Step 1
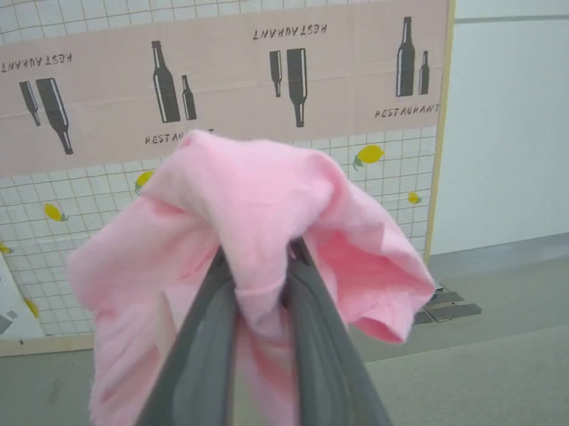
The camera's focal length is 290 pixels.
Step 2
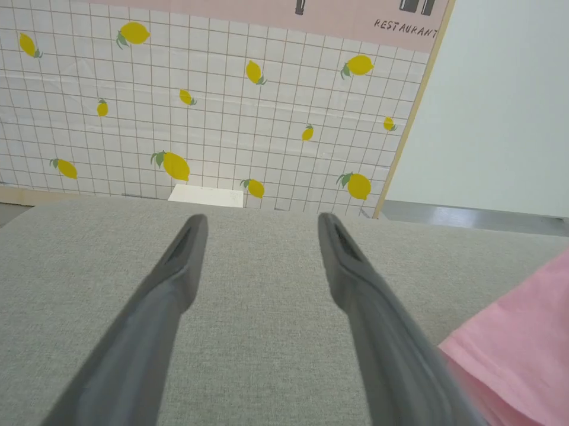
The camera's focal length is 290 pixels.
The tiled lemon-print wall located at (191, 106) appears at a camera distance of 780 mm.
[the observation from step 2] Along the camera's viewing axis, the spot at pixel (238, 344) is 226 mm out.
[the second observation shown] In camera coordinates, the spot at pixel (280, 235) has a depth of 371 mm.
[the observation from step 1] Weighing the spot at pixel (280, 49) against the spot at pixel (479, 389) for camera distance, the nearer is the spot at pixel (479, 389).
